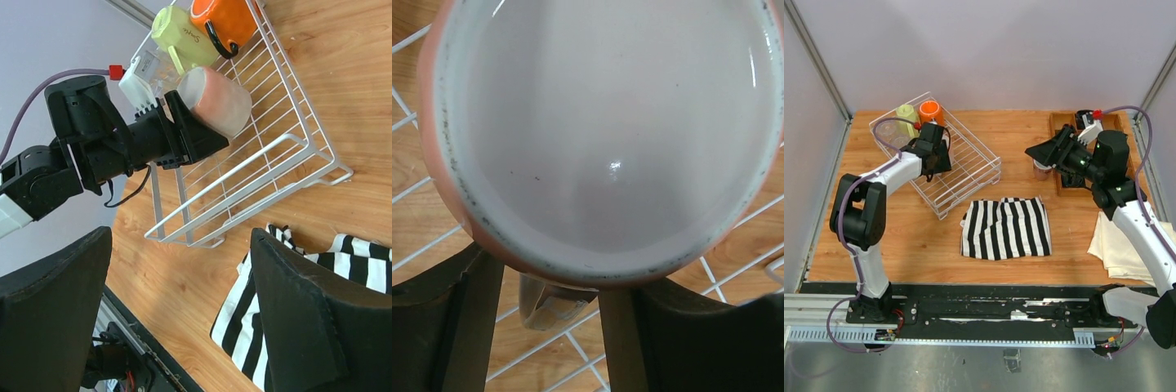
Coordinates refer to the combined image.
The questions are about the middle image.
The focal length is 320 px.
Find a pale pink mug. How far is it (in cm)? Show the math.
Pixel: (611, 130)
Edges: (426, 164), (771, 164)
Size in pixels = 771 − 426 = 345 px
Physical size ≈ 8.7 cm
Depth = focal length × physical size / size in pixels = 320 × 8.7 / 345 = 8.1 cm
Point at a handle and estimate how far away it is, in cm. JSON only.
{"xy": [547, 309], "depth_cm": 12.5}
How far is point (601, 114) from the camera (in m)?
0.08
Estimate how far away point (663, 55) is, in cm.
7.8
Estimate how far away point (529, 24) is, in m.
0.07
